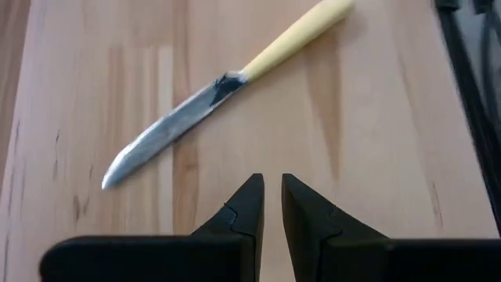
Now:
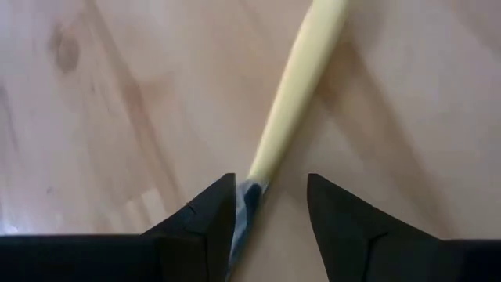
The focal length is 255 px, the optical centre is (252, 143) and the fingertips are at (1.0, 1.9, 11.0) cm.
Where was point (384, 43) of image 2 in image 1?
[354, 47]
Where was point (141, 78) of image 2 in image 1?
out of view
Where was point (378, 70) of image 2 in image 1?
[343, 59]
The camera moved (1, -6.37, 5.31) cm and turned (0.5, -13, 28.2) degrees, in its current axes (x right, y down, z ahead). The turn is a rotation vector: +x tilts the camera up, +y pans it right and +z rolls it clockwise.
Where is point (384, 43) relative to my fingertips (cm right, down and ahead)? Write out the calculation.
Match in image 1: (354, 47)
Lens distortion: small
Corrected for the turn = (354, 47) rotated by (-0.5, 13, -28.2) degrees = (359, -15)
Disparity in y = -15 - 43 = -58 px
Pixels from centre = -15 - 143 = -158 px
Depth = (focal length · move down - pixels from centre · move ahead) / disparity = (255 · (-6.37) - (-158) · 5.31) / (-58) = (-1624.35 - (-838.98)) / (-58) = -785.37 / (-58) = 13.5 cm
Right of the camera ≈ 7.1 cm
Down from the camera ≈ -5.4 cm
From the fingertips = (right, down, depth) - fingertips = (7.1, -5.4, 13.5) - (1.0, 1.9, 11.0) = (6.1, -7.3, 2.5) cm
Would closing now pinch that exact spot? no
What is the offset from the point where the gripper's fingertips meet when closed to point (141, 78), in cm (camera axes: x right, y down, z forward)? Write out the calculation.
Match in image 1: out of view, so can't triangulate
Estimated depth ≈ 15.1 cm
Right of the camera = (x - centre x) · depth / focal length = (141 - 252) · 15.1 / 255 = -6.6 cm
Down from the camera = (y - centre y) · depth / focal length = (78 - 143) · 15.1 / 255 = -3.8 cm
From the fingertips = (right, down, depth) - fingertips = (-6.6, -3.8, 15.1) - (1.0, 1.9, 11.0) = (-7.6, -5.7, 4.1) cm
Would closing now pinch that exact spot? no
